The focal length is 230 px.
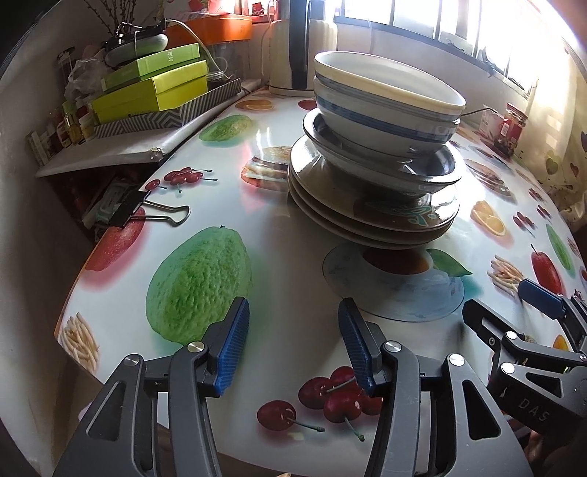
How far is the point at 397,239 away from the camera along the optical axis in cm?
12.8

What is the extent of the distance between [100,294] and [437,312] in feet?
0.81

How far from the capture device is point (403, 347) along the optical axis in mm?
74

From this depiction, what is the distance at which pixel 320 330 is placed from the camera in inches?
4.73

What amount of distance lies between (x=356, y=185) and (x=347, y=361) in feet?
0.35

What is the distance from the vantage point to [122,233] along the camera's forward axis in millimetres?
164

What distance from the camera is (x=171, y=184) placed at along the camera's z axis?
0.20 meters

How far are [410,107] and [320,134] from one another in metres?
0.07

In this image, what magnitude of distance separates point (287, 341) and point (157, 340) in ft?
0.26

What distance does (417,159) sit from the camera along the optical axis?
4.96 inches

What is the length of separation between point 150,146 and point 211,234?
23.2 centimetres

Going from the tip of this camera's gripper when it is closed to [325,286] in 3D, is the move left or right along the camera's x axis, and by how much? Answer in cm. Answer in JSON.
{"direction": "right", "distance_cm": 2.1}

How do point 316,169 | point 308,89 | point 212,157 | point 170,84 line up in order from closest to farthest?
point 316,169 → point 212,157 → point 170,84 → point 308,89

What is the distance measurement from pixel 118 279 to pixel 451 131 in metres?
0.26

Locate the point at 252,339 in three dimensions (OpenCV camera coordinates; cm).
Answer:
(-2.2, 5.1, 11.6)

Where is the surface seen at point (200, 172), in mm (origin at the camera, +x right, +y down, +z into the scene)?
(-96, -78, 213)

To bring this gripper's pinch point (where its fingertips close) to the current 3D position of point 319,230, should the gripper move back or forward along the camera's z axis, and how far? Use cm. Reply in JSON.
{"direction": "forward", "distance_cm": 3.4}

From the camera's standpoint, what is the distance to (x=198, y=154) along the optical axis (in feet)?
0.77

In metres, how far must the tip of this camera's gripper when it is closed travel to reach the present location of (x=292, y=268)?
0.03

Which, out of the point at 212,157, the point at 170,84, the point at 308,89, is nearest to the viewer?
the point at 212,157

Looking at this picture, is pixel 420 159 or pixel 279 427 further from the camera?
pixel 420 159

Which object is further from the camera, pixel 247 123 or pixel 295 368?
pixel 247 123

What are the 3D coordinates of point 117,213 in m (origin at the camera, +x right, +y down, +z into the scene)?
(-0.178, -0.033, 0.178)

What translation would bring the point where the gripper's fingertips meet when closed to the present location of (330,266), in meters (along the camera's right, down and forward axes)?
(0.025, -0.021, 0.015)

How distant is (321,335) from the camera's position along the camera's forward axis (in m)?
0.12

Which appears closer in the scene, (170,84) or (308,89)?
(170,84)

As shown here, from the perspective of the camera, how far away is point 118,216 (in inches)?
6.88
